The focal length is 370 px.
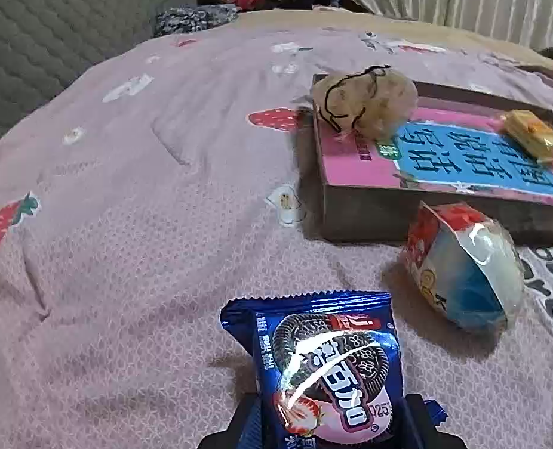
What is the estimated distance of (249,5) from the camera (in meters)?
1.449

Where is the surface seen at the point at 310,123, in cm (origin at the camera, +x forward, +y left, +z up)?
(33.7, -2.9, 9.6)

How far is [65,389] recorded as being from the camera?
0.423 feet

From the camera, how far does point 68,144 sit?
1.071 ft

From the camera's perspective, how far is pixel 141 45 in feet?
2.397

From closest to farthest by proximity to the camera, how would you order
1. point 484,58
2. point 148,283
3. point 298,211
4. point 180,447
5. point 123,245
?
1. point 180,447
2. point 148,283
3. point 123,245
4. point 298,211
5. point 484,58

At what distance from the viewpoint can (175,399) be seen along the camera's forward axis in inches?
4.94

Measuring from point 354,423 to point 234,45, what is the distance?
65.4 cm

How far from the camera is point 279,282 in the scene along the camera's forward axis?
17.8 centimetres

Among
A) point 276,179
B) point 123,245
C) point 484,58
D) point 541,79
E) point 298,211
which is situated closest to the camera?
point 123,245

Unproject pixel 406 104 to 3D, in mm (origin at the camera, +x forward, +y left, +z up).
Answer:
(288, -103, 106)

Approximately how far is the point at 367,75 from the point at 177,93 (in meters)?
0.250

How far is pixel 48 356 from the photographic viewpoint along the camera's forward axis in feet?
0.463

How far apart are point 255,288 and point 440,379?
0.094 m

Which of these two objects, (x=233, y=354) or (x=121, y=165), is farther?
(x=121, y=165)

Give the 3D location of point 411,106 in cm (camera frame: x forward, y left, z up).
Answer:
(29.2, -11.0, 10.6)

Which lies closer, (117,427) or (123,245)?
(117,427)

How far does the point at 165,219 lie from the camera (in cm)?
21.6

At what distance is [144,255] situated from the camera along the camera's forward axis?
19.0 centimetres

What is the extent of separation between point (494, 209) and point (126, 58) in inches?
26.01

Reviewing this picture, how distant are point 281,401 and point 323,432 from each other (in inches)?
0.65

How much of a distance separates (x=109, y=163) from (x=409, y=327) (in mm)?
257

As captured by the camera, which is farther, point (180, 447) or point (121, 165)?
point (121, 165)
